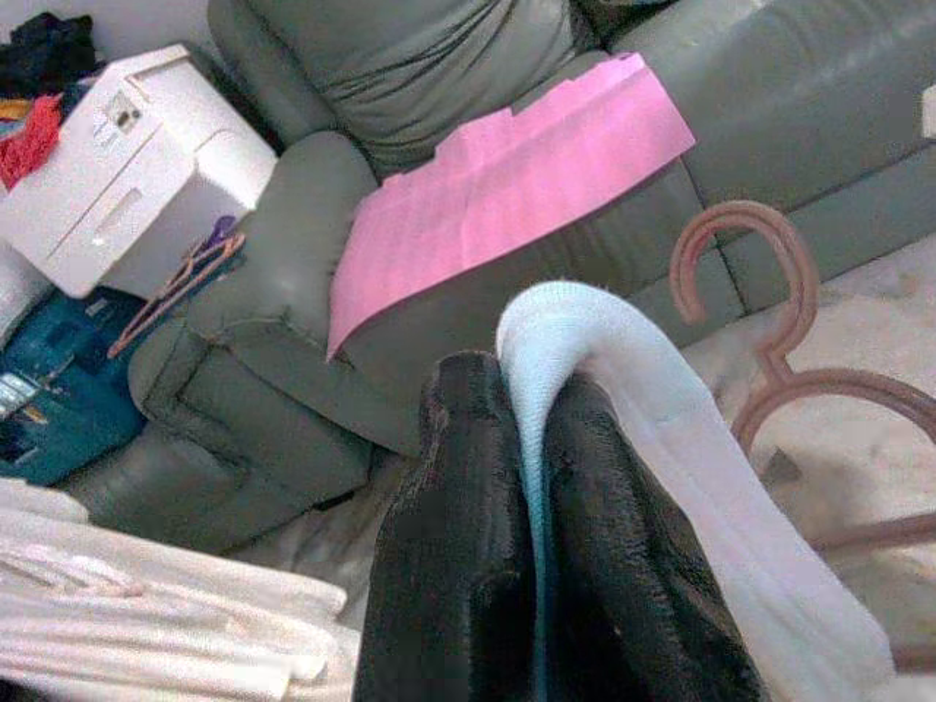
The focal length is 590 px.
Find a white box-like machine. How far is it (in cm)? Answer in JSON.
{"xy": [133, 163], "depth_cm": 95.4}
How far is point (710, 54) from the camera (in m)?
0.729
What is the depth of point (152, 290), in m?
1.129
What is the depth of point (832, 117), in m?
0.686
